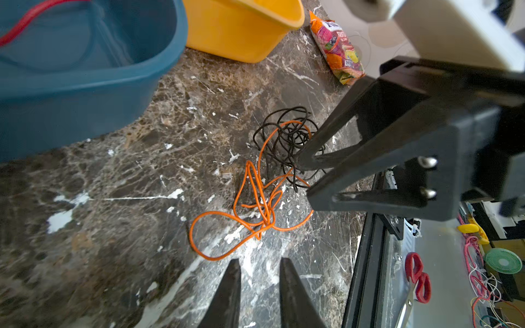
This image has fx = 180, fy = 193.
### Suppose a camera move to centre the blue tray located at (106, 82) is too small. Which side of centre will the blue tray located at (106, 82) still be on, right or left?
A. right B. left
B

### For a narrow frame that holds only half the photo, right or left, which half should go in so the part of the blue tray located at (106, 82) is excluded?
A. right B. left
A

